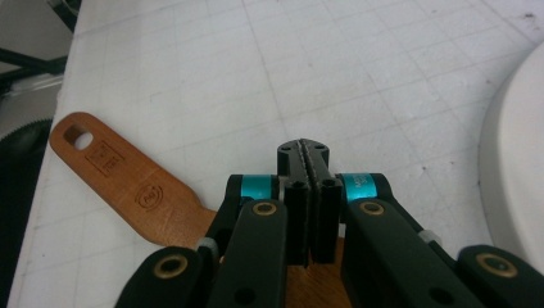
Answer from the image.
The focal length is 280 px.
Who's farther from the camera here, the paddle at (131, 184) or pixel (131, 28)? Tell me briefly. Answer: Farther: pixel (131, 28)
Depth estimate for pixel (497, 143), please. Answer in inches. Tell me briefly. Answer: 3.9 inches from the camera.
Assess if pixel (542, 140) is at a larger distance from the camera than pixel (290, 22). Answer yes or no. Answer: No
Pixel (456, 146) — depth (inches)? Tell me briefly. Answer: Looks like 4.4 inches.
